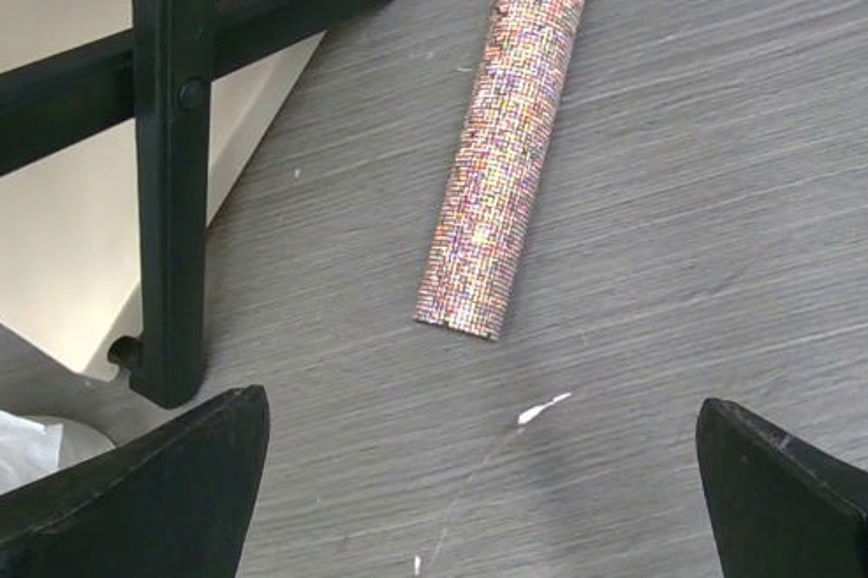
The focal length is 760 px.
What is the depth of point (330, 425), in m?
0.356
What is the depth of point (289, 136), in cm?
37.5
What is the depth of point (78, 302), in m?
0.342
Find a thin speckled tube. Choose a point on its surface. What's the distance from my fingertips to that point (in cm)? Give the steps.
Where the fingertips would meet: pixel (474, 415), depth ≈ 14.9 cm
Thin speckled tube: pixel (513, 134), depth ≈ 32.5 cm
Ahead = object depth − fingertip depth = 32.5 − 14.9 = 17.6 cm
Right of the fingertips ≈ 1.3 cm
Down from the fingertips ≈ -10.0 cm
Straight-line distance = √(ahead² + right² + down²) = √(17.6² + 1.3² + (-10.0)²) = 20.3 cm
